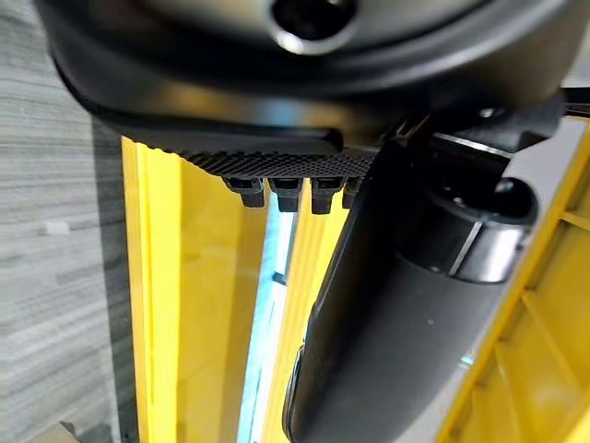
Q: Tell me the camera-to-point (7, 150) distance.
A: 46.6 centimetres
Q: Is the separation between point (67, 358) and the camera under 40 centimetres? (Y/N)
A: N
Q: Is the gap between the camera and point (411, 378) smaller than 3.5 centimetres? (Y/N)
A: N
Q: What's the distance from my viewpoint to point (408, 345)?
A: 6.7 centimetres
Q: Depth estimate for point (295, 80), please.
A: 4.6 centimetres
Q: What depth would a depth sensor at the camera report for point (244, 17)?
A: 3.9 centimetres
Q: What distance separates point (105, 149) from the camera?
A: 60.1 centimetres
